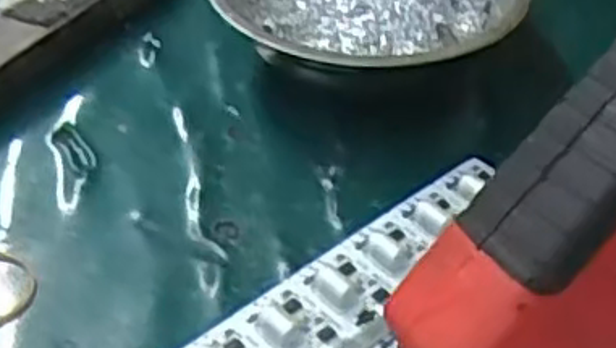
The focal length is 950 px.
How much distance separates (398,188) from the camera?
0.339m

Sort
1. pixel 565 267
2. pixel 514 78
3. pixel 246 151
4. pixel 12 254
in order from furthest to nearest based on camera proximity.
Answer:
pixel 514 78 → pixel 246 151 → pixel 12 254 → pixel 565 267

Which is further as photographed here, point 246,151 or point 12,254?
point 246,151

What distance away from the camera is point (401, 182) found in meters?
0.345

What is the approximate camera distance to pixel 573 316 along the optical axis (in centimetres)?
15.1

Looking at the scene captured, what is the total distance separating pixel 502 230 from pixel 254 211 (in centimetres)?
18.9

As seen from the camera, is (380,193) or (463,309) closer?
(463,309)

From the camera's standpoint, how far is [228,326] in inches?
11.59

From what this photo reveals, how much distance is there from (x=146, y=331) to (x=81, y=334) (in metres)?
0.019

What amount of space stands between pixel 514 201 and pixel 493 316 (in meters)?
0.020

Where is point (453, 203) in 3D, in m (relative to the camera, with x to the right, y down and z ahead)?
(0.052, 0.010, 0.336)

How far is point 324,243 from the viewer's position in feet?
1.054

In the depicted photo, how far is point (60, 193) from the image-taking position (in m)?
0.342

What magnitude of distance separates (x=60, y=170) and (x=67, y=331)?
0.073m

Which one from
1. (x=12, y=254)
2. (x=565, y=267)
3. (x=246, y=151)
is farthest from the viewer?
(x=246, y=151)

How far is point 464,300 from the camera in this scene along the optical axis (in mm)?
154

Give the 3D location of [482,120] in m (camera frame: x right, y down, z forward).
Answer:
(0.074, -0.023, 0.398)

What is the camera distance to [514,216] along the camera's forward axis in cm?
15.5

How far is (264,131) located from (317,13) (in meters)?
0.070

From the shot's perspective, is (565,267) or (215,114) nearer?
(565,267)

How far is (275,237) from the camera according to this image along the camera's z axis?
32.7 centimetres

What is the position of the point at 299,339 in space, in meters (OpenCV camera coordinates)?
(-0.002, 0.049, 0.288)

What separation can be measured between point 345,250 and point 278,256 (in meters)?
0.022
